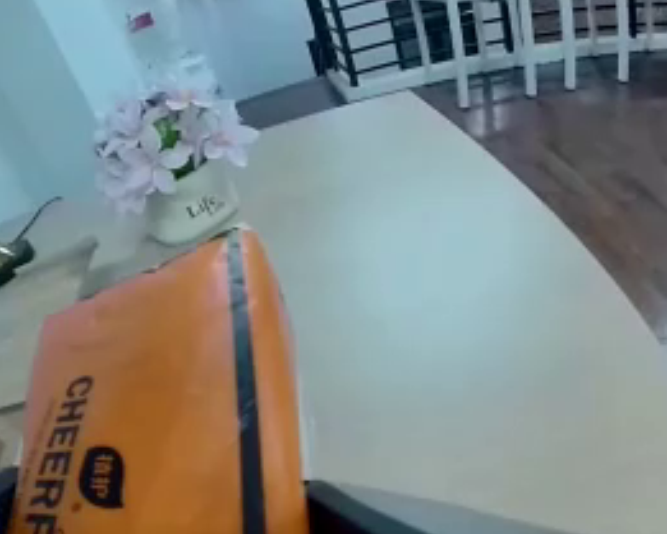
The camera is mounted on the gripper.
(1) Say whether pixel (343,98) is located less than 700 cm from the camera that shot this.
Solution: yes
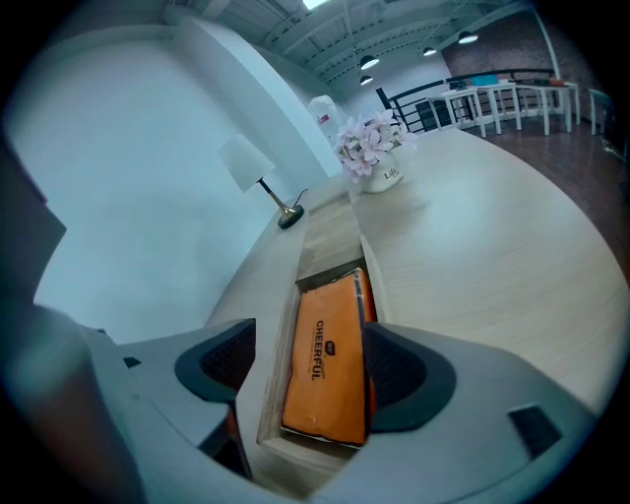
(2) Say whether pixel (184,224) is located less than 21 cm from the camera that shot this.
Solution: no
